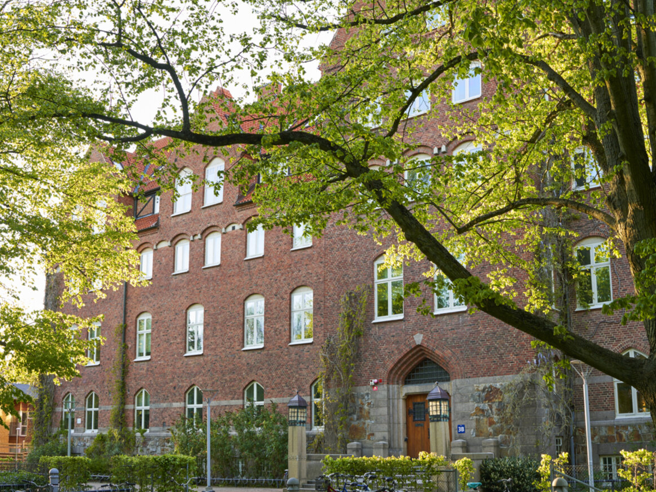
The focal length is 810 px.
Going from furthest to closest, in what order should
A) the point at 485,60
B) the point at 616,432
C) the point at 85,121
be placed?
the point at 616,432 → the point at 85,121 → the point at 485,60

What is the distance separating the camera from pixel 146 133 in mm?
10584

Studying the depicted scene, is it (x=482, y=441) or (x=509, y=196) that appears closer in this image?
(x=509, y=196)

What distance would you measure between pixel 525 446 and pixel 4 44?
15623 millimetres

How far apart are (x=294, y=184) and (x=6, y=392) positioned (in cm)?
1245

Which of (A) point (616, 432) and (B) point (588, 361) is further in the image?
(A) point (616, 432)

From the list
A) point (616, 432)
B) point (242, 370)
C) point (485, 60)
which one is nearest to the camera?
point (485, 60)

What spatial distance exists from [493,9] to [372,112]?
224 centimetres

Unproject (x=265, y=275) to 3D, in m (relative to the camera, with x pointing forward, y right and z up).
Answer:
(30.31, -2.29, -1.07)

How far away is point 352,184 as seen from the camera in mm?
10606

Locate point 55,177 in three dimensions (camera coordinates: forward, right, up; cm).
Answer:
(2063, -676, 173)

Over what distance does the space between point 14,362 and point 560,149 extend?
14.4 m

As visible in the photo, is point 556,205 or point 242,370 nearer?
point 556,205

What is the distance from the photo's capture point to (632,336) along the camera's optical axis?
20305mm

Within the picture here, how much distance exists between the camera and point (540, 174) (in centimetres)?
2241

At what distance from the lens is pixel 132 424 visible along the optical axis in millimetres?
34229

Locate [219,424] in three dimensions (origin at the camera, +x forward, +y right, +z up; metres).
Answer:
(29.01, -3.75, -6.23)

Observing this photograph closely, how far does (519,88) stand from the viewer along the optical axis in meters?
13.1

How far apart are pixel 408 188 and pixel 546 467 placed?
9.75m

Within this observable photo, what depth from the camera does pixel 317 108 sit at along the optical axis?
35.8ft

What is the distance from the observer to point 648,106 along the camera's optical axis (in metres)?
9.21

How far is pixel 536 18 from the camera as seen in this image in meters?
10.8

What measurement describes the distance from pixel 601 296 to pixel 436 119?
24.9 feet
